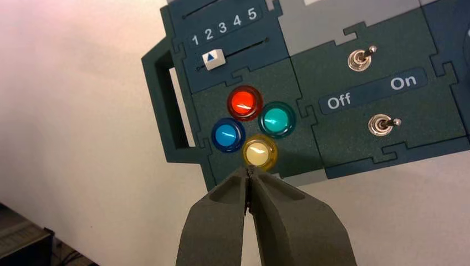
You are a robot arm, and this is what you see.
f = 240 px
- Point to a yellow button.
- <259, 152>
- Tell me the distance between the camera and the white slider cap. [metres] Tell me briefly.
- The white slider cap sits about 0.208 m away.
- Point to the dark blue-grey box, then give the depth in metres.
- <332, 141>, 0.191 m
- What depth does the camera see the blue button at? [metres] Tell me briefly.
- Maybe 0.212 m.
